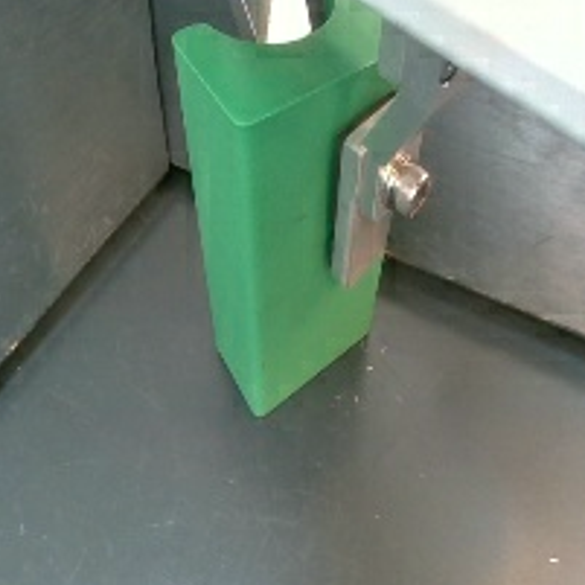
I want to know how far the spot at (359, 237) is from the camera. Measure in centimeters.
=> 15.9 cm
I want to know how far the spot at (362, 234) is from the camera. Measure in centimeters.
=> 15.9 cm
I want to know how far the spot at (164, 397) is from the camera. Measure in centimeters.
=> 18.3 cm
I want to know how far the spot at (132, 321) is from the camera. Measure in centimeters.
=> 20.4 cm
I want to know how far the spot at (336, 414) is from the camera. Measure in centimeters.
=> 17.7 cm
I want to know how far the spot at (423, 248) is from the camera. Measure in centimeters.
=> 20.1 cm
